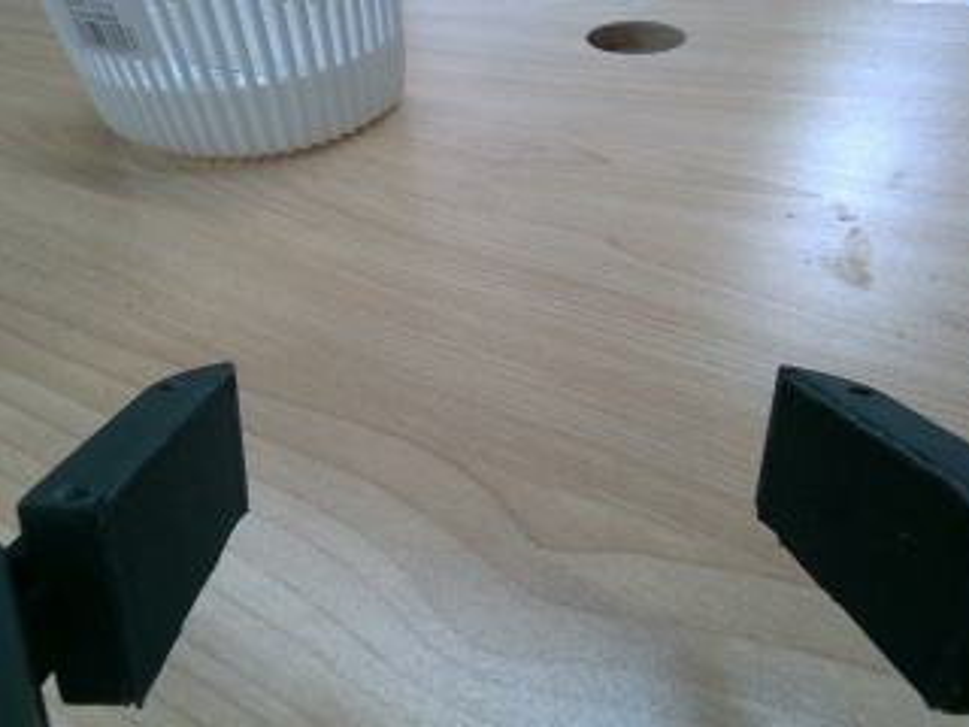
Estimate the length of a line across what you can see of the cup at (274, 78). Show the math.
Actual size ≈ 13.0 cm
Endpoints: (83, 78), (401, 78)
Size in pixels = 401 - 83 = 318 px
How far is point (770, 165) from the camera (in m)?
0.239
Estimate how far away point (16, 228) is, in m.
0.248
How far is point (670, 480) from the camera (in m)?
0.146
